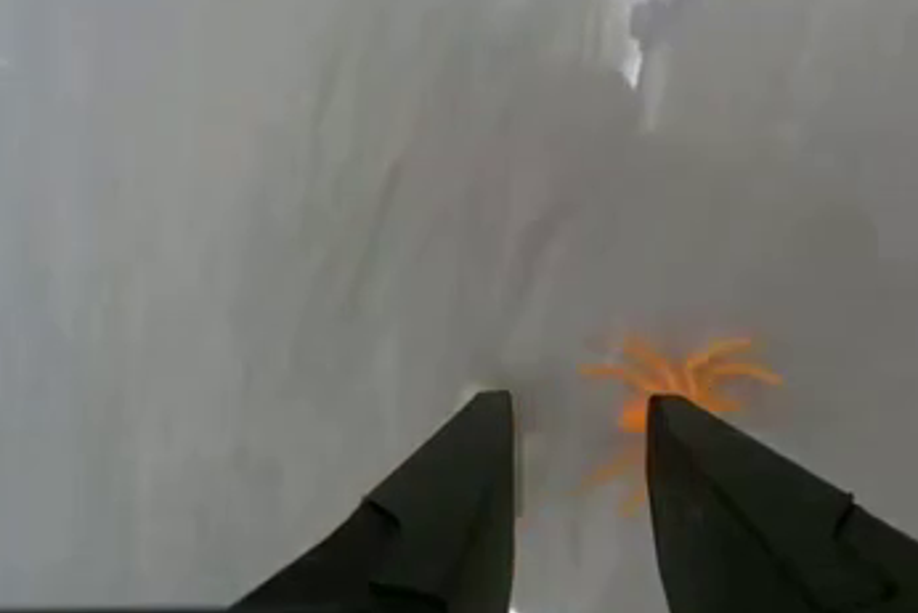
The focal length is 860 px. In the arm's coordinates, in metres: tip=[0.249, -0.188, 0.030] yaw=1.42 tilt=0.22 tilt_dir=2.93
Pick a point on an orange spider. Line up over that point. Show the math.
Orange spider: at (704, 370)
Where the gripper would land: (562, 370)
Offset right in the image ≈ 0.023 m
Offset up in the image ≈ 0.000 m
Image right, in the arm's axes = (cos(yaw), sin(yaw)) = (cos(1.42), sin(1.42)) = (0.150, 0.989)
Image up, in the arm's axes = (-sin(yaw), cos(yaw)) = (-0.989, 0.150)
Move = offset right × image right + offset up × image up = 0.023 × (0.150, 0.989) + 0.000 × (-0.989, 0.150) = (0.003, 0.023) m
Goal = tip + move = (0.249, -0.188) + (0.003, 0.023) = (0.252, -0.165) m
Distance to move = √(0.003² + 0.023²) = 0.023 m
Lined up before the move (within 0.02 m)? 0.023 ≥ 0.02, so no
